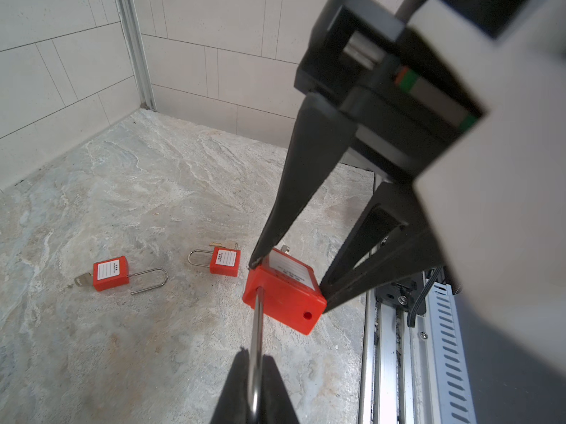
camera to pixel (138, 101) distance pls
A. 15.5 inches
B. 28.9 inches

B.

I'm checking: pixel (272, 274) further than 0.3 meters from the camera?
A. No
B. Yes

A.

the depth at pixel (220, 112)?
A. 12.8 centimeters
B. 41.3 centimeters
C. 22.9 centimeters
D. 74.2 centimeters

D.

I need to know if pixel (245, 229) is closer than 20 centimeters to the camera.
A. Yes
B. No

B.

